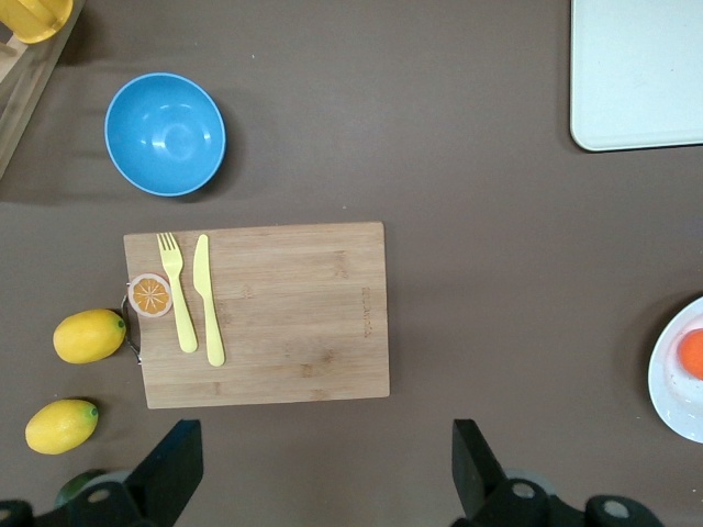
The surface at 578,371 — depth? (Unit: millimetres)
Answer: The depth is 595 millimetres.
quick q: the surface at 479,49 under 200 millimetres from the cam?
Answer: No.
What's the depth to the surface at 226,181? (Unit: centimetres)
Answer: Close to 54.0 centimetres.
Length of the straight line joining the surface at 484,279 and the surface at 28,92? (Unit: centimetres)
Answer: Around 60.9 centimetres, point to point.
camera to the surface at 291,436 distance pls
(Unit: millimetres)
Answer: It's 598 millimetres away.
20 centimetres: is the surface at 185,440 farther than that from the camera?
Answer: No.
